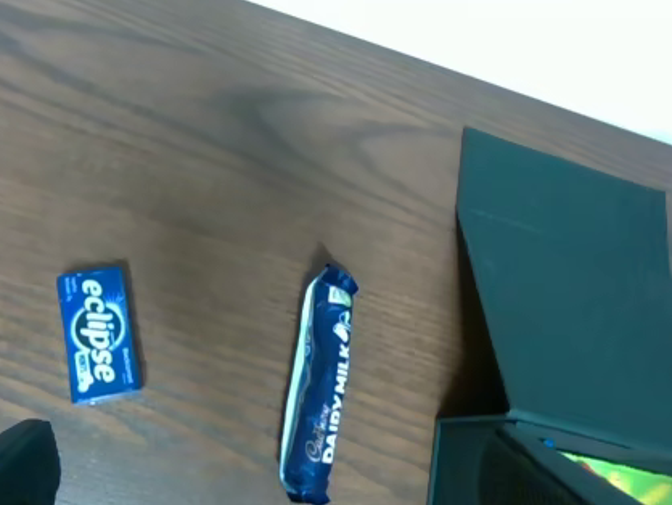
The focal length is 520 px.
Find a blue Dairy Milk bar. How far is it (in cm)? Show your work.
Pixel: (320, 383)
Endpoints: (298, 502), (335, 267)
Apparent size = sqrt((335 - 298)^2 + (502 - 267)^2) = 238 px
Actual size ≈ 14.8 cm
Depth = focal length * actual size / apparent size = 520 * 14.8 / 238 = 32.3 cm
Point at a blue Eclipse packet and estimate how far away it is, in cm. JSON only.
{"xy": [98, 333], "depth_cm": 30.7}
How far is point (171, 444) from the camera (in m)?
0.319
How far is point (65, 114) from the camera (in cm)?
36.7
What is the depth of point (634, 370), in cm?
33.7
